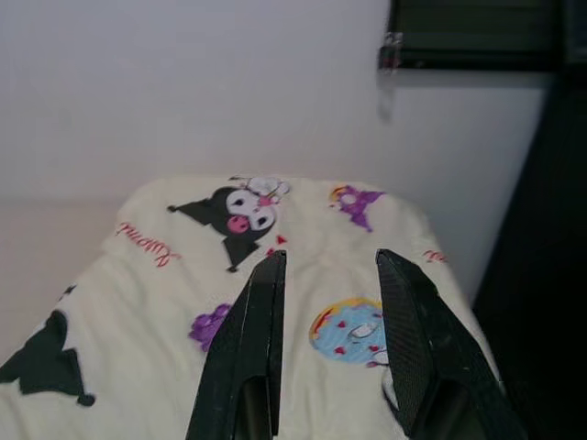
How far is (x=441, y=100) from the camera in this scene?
84.8cm

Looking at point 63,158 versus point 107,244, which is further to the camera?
point 63,158

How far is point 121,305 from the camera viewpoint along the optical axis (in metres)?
0.548

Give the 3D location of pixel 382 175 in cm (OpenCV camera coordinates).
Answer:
(22.1, -10.2, 93.0)

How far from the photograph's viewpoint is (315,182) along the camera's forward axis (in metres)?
0.839

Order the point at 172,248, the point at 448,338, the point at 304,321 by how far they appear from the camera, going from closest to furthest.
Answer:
the point at 448,338
the point at 304,321
the point at 172,248

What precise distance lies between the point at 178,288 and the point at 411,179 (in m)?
0.627

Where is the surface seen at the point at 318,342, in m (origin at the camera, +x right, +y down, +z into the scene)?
(0.034, 0.176, 0.518)

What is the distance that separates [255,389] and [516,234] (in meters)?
1.048

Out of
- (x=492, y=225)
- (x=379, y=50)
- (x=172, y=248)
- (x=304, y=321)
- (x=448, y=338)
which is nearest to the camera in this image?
(x=448, y=338)

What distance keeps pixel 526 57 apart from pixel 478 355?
95.0 centimetres

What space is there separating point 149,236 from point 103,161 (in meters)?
0.305

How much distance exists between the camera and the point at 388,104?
845mm

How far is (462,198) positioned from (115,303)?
844mm

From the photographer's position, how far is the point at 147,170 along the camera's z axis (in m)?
0.887

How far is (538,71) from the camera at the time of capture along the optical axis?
2.721ft

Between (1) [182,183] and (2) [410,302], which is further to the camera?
(1) [182,183]

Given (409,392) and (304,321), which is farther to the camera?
(304,321)

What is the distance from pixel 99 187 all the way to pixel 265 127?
43.1 cm

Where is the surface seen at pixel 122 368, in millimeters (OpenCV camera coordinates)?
(-216, 190, 463)

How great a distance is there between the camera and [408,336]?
3.32 inches

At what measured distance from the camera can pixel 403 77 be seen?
0.822 m

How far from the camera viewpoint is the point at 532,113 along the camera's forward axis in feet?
2.874
